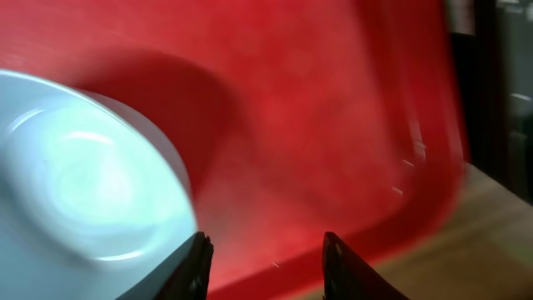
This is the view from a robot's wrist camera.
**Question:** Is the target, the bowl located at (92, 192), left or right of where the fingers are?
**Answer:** Left

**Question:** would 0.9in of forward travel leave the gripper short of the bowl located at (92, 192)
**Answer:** Yes

